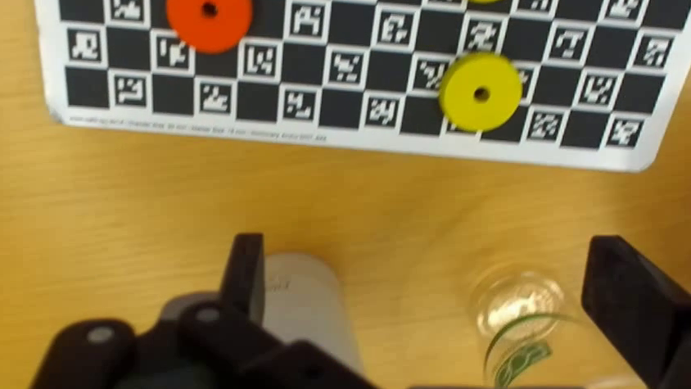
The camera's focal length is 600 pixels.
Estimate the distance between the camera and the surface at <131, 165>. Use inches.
About 11.9 inches.

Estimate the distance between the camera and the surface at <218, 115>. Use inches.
About 11.2 inches.

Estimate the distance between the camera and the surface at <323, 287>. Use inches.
About 12.1 inches.

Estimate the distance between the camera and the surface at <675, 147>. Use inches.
About 12.4 inches.

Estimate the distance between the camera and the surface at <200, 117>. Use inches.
About 11.2 inches.

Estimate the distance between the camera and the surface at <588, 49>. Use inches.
About 11.0 inches.

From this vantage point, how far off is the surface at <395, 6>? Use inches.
About 10.5 inches.

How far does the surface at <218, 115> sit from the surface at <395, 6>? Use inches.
About 3.8 inches.

